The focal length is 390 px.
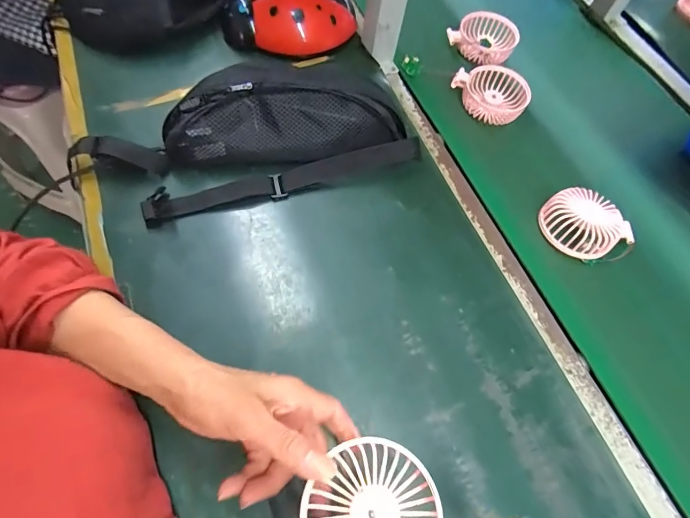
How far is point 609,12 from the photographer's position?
2.151ft

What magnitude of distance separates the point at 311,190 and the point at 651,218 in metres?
0.582

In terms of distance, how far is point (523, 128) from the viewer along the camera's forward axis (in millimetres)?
538

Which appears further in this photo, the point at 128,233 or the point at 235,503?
the point at 128,233

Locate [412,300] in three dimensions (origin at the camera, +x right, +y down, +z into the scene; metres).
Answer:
(0.072, 0.044, 0.419)

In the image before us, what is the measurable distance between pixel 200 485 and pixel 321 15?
1.869 ft

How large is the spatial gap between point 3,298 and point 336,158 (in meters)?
0.329

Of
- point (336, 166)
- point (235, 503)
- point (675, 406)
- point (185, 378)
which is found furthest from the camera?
point (675, 406)

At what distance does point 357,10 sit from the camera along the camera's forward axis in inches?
25.74

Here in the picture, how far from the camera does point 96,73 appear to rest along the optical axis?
0.578 metres

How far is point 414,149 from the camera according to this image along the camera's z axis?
1.540ft

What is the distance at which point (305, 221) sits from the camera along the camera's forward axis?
0.452 metres

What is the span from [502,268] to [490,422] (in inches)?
6.57

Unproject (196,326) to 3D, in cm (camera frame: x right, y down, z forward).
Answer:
(-15.0, 6.7, 39.6)

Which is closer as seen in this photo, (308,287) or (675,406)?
(308,287)

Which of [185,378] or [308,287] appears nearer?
[185,378]

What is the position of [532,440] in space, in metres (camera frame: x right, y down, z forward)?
(0.174, 0.168, 0.364)

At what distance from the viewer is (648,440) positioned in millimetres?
638

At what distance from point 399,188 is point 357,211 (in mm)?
60

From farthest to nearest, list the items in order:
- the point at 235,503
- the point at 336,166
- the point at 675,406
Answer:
1. the point at 675,406
2. the point at 336,166
3. the point at 235,503

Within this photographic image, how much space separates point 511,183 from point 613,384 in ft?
1.381

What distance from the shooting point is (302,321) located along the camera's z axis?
0.405 meters

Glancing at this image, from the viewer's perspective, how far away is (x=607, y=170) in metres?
0.678
